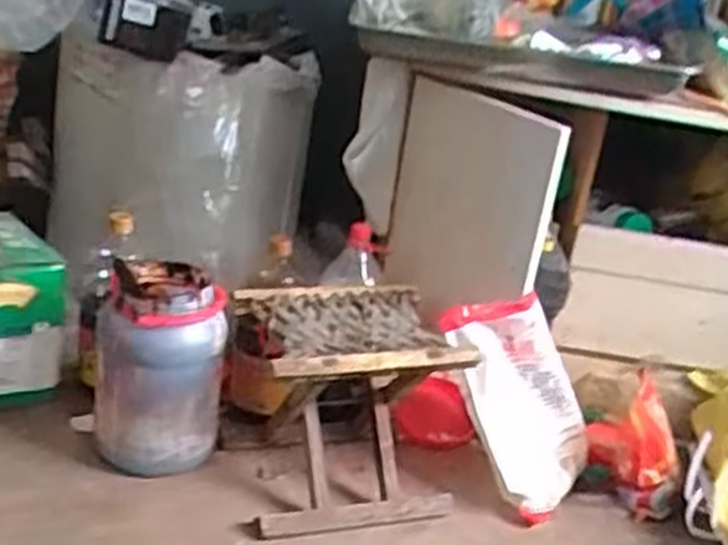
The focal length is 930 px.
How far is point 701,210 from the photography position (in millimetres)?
1437

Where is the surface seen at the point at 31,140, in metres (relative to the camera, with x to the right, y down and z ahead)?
(-0.496, -0.196, 1.391)

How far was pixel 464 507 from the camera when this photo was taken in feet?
4.217

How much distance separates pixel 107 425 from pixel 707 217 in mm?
936

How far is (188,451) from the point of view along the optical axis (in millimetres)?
1241

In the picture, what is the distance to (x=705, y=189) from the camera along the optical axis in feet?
4.883

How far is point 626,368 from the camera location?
1.503 metres

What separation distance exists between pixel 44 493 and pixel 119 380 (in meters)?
0.180

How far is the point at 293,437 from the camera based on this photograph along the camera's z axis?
135.5 cm

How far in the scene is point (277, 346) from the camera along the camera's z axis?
1.247 metres

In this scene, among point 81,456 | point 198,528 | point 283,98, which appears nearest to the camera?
point 198,528

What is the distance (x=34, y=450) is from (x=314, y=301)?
43.4cm

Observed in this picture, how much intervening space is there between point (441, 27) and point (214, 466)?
0.706m

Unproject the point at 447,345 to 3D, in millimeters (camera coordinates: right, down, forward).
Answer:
(106, 93, 1181)

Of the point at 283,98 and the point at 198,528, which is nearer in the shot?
the point at 198,528

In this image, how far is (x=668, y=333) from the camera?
4.849 ft

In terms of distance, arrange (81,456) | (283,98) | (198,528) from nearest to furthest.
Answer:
(198,528), (81,456), (283,98)

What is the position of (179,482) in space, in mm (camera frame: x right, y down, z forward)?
(-248, 282, 1245)

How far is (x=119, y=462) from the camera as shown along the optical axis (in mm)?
1237

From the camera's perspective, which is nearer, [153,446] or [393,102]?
[153,446]

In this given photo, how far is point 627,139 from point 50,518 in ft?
3.538

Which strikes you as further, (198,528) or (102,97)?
(102,97)

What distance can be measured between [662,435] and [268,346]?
572 mm
